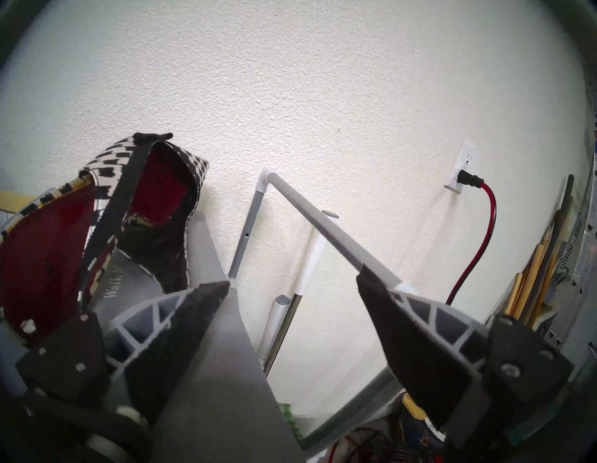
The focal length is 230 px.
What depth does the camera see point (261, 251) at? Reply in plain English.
The z-distance from the camera to point (261, 251) is 40.2 cm.
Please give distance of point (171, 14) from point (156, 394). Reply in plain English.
The estimated distance from point (156, 394) to point (171, 14) is 38.1 cm.
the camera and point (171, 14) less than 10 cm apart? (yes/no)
No.
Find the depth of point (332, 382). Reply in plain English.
The depth of point (332, 382) is 66.8 cm.
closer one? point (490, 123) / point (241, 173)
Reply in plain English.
Of point (241, 173) and point (490, 123), the one nearer the lens is point (241, 173).
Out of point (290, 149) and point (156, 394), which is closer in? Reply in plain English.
In the depth comparison of point (290, 149) and point (156, 394), the closer one is point (156, 394).
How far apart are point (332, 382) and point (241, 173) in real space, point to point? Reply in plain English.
The estimated distance from point (241, 173) to point (332, 382) is 68.9 cm.
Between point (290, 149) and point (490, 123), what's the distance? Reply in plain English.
Point (290, 149) and point (490, 123) are 50.1 cm apart.
